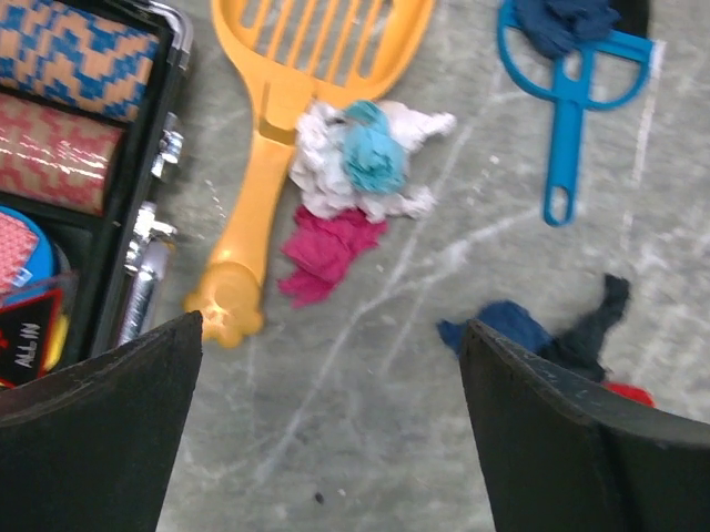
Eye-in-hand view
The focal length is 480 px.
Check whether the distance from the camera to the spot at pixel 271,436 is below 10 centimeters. no
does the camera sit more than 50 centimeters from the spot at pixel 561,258 no
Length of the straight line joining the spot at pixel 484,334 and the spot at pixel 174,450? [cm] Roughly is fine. about 9 centimeters
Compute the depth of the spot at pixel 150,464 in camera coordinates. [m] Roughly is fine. about 0.11 meters
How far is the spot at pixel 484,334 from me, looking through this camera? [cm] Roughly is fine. about 13 centimeters
